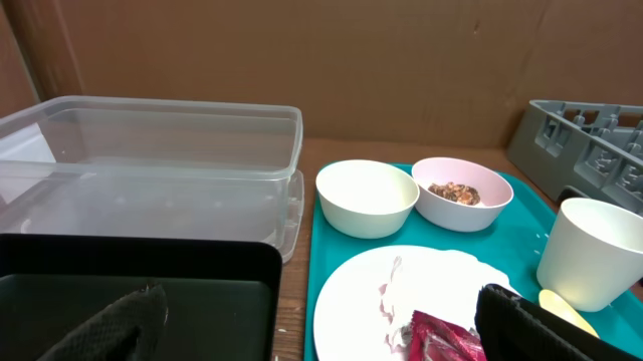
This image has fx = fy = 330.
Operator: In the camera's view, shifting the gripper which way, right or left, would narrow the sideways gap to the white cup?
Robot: Right.
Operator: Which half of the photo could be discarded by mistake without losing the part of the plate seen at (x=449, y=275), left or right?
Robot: Left.
